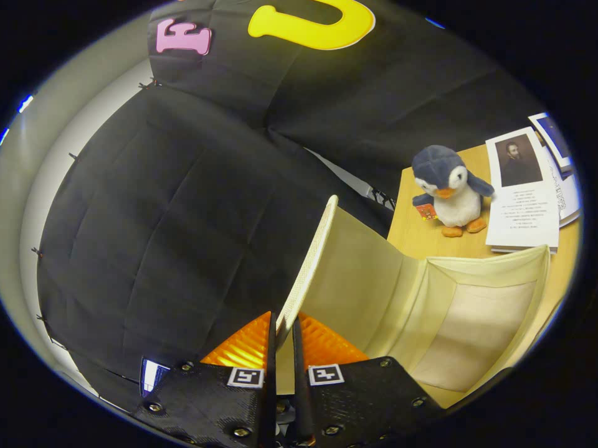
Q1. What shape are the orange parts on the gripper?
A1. triangular

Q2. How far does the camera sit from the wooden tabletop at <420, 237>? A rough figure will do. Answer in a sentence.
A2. The wooden tabletop at <420, 237> sits about 514 millimetres away.

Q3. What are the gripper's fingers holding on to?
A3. the cream box's raised lid

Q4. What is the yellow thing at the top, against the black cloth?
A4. It is a large letter U.

